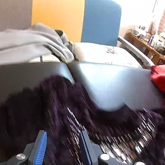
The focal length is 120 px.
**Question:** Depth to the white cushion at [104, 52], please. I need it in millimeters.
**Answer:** 777 millimeters

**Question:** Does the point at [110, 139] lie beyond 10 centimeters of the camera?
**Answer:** yes

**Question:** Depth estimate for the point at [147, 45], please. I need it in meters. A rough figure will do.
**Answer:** 1.19 meters

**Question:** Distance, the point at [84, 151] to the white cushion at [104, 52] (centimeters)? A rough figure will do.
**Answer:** 75 centimeters

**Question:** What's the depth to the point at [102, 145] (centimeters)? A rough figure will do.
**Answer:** 20 centimeters

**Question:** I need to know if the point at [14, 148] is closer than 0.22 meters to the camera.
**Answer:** yes

